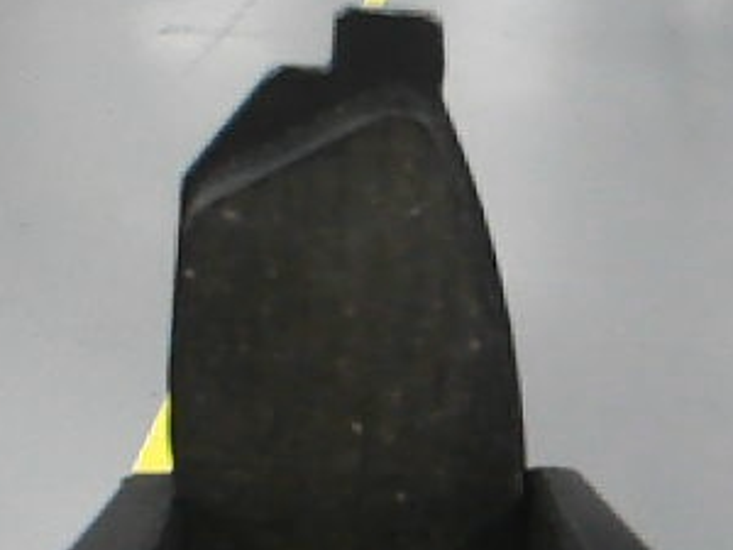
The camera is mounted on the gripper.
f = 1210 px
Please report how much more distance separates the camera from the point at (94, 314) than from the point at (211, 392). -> ~1.87 metres
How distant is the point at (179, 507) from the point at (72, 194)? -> ~2.30 metres
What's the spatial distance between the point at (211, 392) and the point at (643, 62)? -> ~2.99 metres
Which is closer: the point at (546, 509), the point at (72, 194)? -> the point at (546, 509)
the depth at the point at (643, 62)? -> ~2.97 metres
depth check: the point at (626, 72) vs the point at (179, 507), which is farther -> the point at (626, 72)
